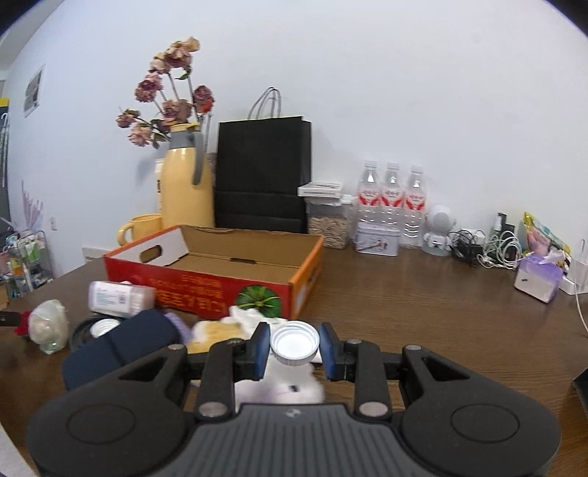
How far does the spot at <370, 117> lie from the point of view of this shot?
approximately 0.649 meters

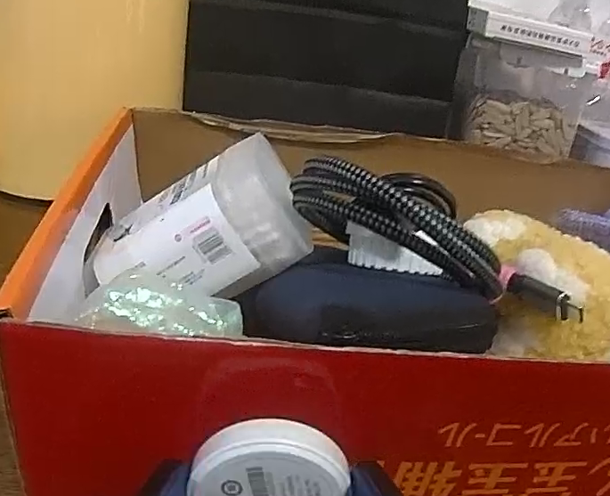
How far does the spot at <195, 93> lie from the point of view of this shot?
approximately 0.526 meters

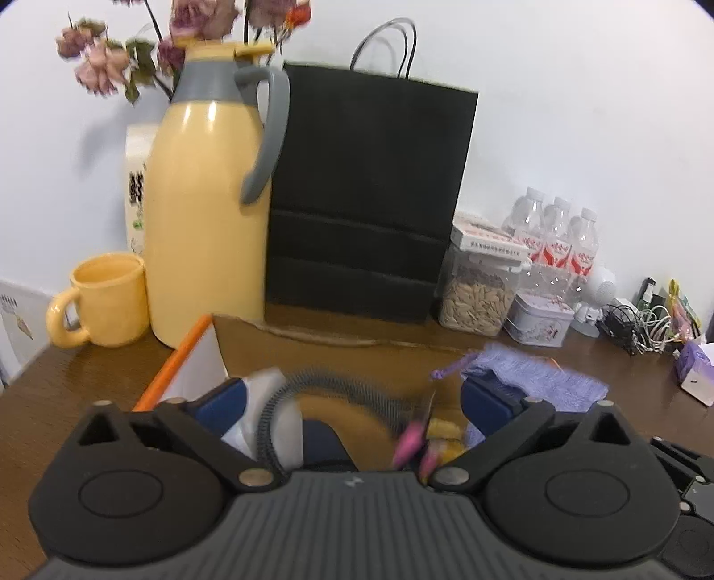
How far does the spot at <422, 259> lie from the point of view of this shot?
approximately 0.430 meters

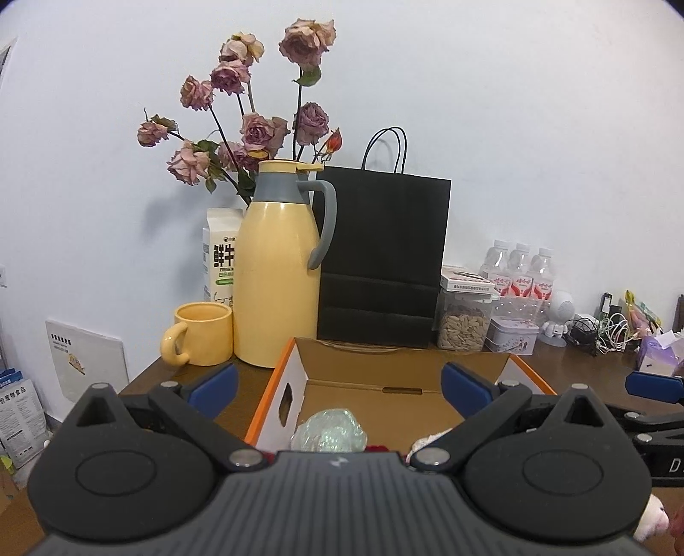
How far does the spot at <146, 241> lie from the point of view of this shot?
approximately 0.706 meters

